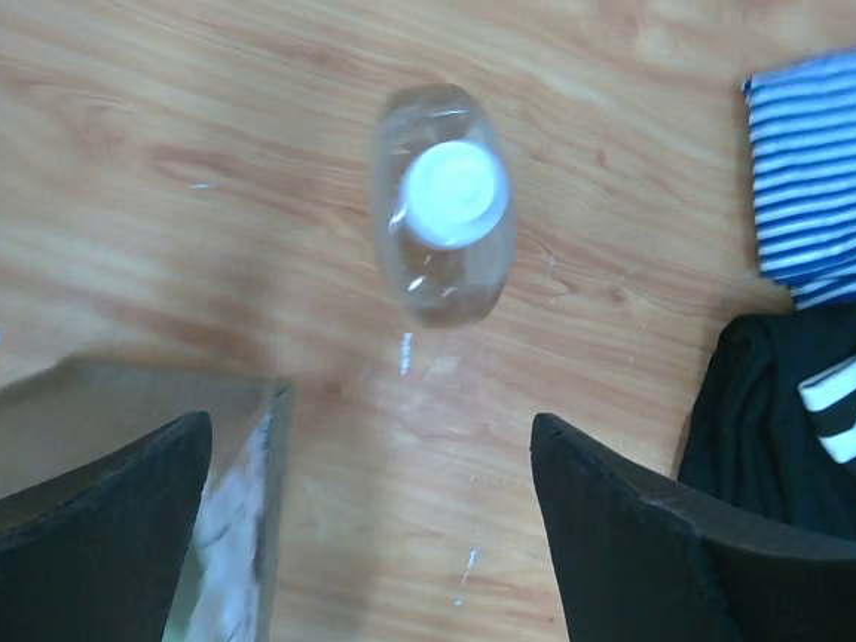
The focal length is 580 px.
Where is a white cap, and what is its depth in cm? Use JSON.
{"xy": [443, 208], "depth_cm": 16.4}
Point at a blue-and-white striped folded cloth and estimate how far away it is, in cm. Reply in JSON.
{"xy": [815, 165], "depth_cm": 33.0}
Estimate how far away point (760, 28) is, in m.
0.337
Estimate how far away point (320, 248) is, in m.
0.346
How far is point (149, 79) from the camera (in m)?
0.328
